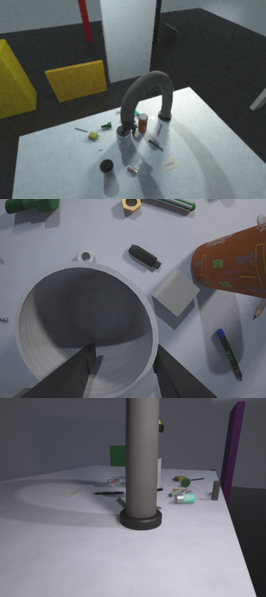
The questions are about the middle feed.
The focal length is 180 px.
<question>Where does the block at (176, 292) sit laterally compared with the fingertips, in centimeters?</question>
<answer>About 5 cm to the right, I think.</answer>
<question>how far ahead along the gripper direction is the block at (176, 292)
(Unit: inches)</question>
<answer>About 2 in, forward only.</answer>
